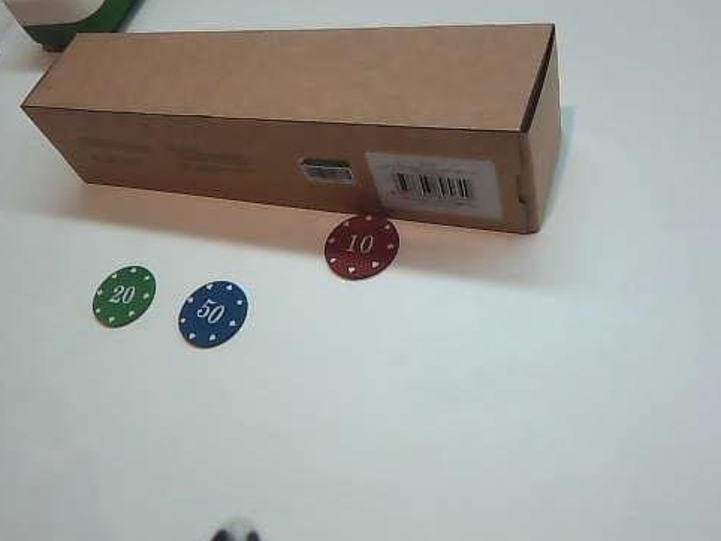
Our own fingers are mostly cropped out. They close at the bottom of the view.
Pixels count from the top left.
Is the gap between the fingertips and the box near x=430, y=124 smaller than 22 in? Yes
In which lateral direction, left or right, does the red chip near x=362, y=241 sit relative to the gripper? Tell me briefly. I'd say right.
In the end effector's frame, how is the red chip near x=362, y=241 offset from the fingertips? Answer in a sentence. You'd move 1.4 in to the right, 3.5 in down and 9.5 in forward.
